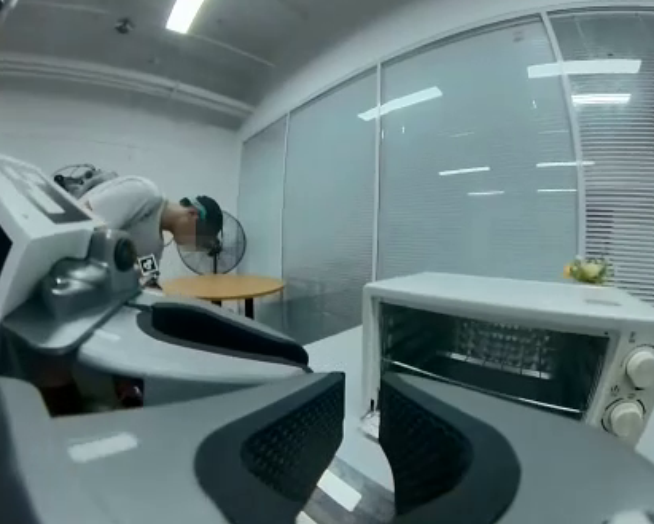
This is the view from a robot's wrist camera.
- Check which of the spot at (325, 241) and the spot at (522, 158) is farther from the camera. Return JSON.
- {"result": "spot at (325, 241)"}
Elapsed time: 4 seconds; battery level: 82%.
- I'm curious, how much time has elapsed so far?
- The elapsed time is 4 seconds.
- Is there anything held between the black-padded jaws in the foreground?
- No, nothing is visibly held between the jaws.
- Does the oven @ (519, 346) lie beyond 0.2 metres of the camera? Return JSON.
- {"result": true}
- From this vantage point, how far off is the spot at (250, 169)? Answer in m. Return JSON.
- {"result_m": 2.78}
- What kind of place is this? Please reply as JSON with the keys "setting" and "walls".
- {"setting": "indoor room", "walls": "white wall and glass panels with blinds"}
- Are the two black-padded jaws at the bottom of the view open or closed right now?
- They are slightly open, with a gap between them.
